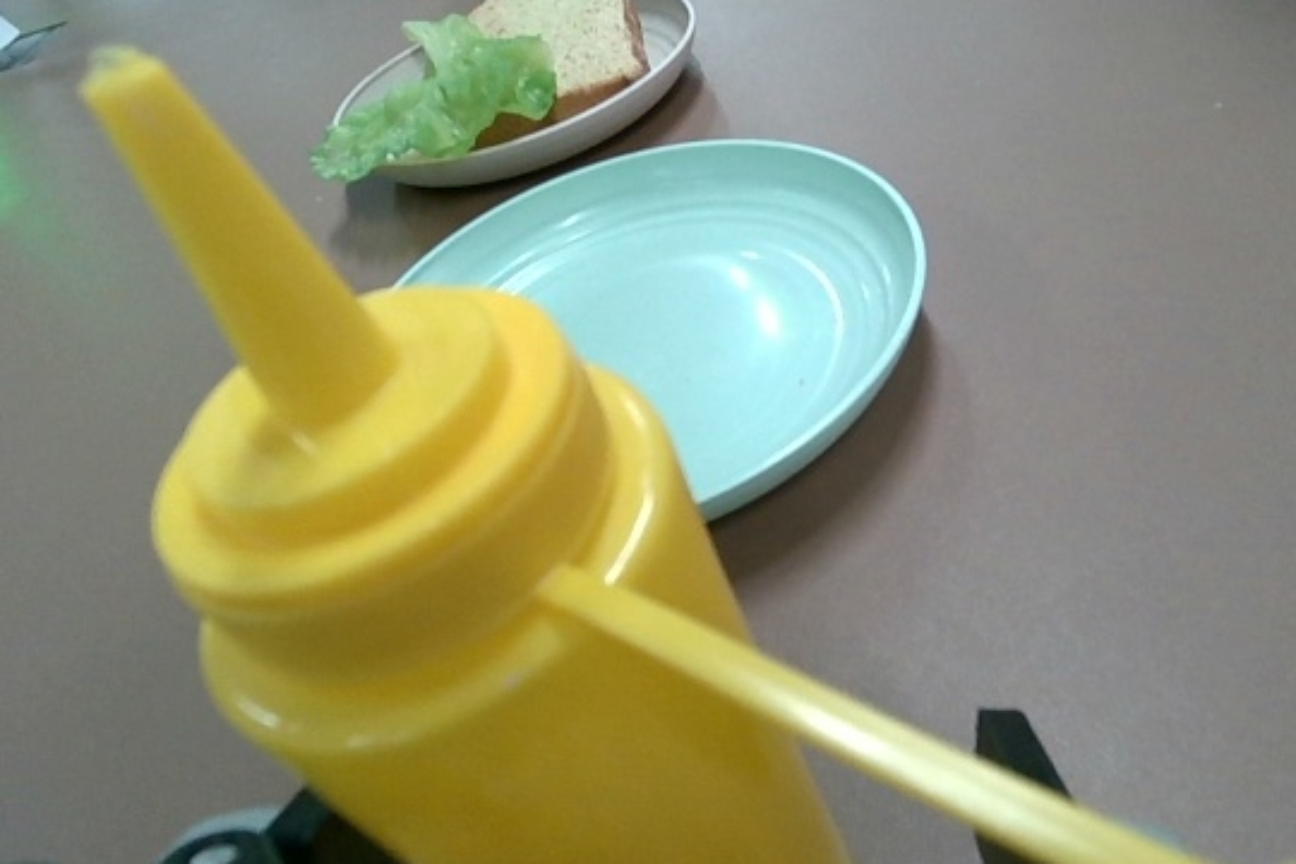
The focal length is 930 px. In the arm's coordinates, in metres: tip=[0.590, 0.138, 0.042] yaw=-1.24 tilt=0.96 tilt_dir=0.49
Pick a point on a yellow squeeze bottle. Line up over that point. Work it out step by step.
Yellow squeeze bottle: at (414, 457)
Going straight down, the gripper lands at: (774, 835)
Offset right in the picture ≈ 0.006 m, ignoring height (the point only appears left of the landing spot because of the viewpoint)
Offset up in the picture ≈ -0.031 m, ignoring height (the point only appears above the landing spot because of the viewpoint)
Picture right, in the arm's axes = (cos(yaw), sin(yaw)) = (cos(-1.24), sin(-1.24)) = (0.325, -0.946)
Picture up, in the arm's axes = (-sin(yaw), cos(yaw)) = (0.946, 0.325)
Move = offset right × picture right + offset up × picture up = 0.006 × (0.325, -0.946) + (-0.031) × (0.946, 0.325) = (-0.027, -0.016) m
New position = tip + move = (0.590, 0.138) + (-0.027, -0.016) = (0.563, 0.122) m
Distance to move = √((-0.027)² + (-0.016)²) = 0.031 m
Lined up already (within 0.02 m)? 0.031 ≥ 0.02, so no
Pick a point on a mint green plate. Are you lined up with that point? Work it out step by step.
Mint green plate: at (745, 277)
Going straight down, the gripper lands at: (774, 835)
Offset right in the picture ≈ -0.007 m
Offset up in the picture ≈ 0.196 m
Picture right, in the arm's axes = (cos(yaw), sin(yaw)) = (cos(-1.24), sin(-1.24)) = (0.325, -0.946)
Picture up, in the arm's axes = (-sin(yaw), cos(yaw)) = (0.946, 0.325)
Move = offset right × picture right + offset up × picture up = -0.007 × (0.325, -0.946) + 0.196 × (0.946, 0.325) = (0.183, 0.070) m
New position = tip + move = (0.590, 0.138) + (0.183, 0.070) = (0.773, 0.208) m
Distance to move = √(0.183² + 0.070²) = 0.196 m
Lined up (within 0.02 m)? 0.196 ≥ 0.02, so no
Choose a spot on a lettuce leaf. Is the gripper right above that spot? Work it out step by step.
Lettuce leaf: at (435, 116)
Going straight down, the gripper lands at: (774, 835)
Offset right in the picture ≈ -0.147 m
Offset up in the picture ≈ 0.323 m
Picture right, in the arm's axes = (cos(yaw), sin(yaw)) = (cos(-1.24), sin(-1.24)) = (0.325, -0.946)
Picture up, in the arm's axes = (-sin(yaw), cos(yaw)) = (0.946, 0.325)
Move = offset right × picture right + offset up × picture up = -0.147 × (0.325, -0.946) + 0.323 × (0.946, 0.325) = (0.258, 0.244) m
New position = tip + move = (0.590, 0.138) + (0.258, 0.244) = (0.848, 0.382) m
Distance to move = √(0.258² + 0.244²) = 0.355 m
Lined up (within 0.02 m)? 0.355 ≥ 0.02, so no
